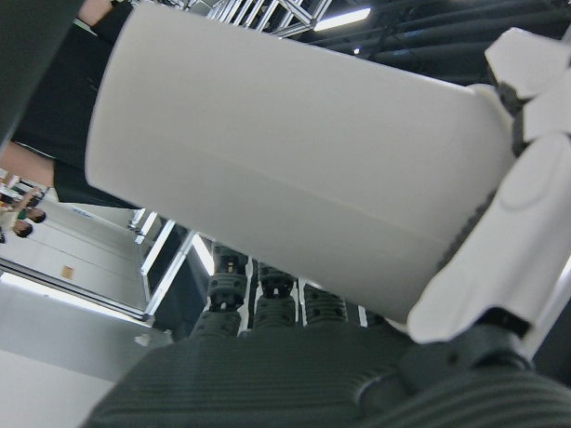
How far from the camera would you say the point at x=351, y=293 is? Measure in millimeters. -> 122 millimeters
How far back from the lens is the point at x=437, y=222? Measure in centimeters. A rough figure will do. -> 10 centimeters
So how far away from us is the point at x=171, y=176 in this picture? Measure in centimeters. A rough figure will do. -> 12 centimeters
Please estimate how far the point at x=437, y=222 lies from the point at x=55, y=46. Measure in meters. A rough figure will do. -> 0.58 meters
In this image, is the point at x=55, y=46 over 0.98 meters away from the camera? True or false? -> false
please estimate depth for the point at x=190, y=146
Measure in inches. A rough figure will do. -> 4 inches
